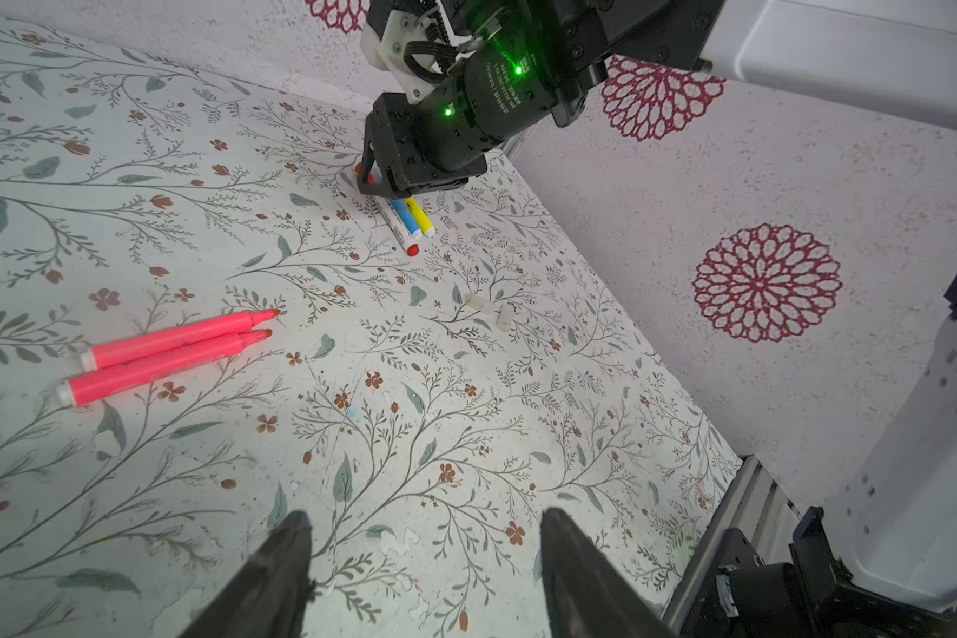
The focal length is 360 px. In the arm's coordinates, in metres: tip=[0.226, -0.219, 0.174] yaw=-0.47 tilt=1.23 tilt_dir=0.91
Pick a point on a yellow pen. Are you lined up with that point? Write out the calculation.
Yellow pen: pixel (422, 219)
Spot straight below the gripper: (281, 604)
Gap right in the picture ≈ 0.076 m
Gap up in the picture ≈ 0.377 m
Picture right, in the arm's axes = (cos(yaw), sin(yaw)) = (cos(-0.47), sin(-0.47)) = (0.892, -0.453)
Picture up, in the arm's axes = (-sin(yaw), cos(yaw)) = (0.453, 0.892)
Move = gap right · picture right + gap up · picture up = 0.076 · (0.892, -0.453) + 0.377 · (0.453, 0.892) = (0.239, 0.302) m
New position = tip + move = (0.226, -0.219) + (0.239, 0.302) = (0.465, 0.083) m
Distance to move = √(0.239² + 0.302²) = 0.385 m
Lined up (within 0.02 m)? 0.385 ≥ 0.02, so no
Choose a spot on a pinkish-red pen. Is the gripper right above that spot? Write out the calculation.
Pinkish-red pen: pixel (94, 386)
Spot straight below the gripper: (281, 604)
Gap right in the picture ≈ -0.131 m
Gap up in the picture ≈ 0.090 m
Picture right, in the arm's axes = (cos(yaw), sin(yaw)) = (cos(-0.47), sin(-0.47)) = (0.892, -0.453)
Picture up, in the arm's axes = (-sin(yaw), cos(yaw)) = (0.453, 0.892)
Move = gap right · picture right + gap up · picture up = -0.131 · (0.892, -0.453) + 0.090 · (0.453, 0.892) = (-0.076, 0.140) m
New position = tip + move = (0.226, -0.219) + (-0.076, 0.140) = (0.150, -0.079) m
Distance to move = √((-0.076)² + 0.140²) = 0.159 m
Lined up (within 0.02 m)? 0.159 ≥ 0.02, so no
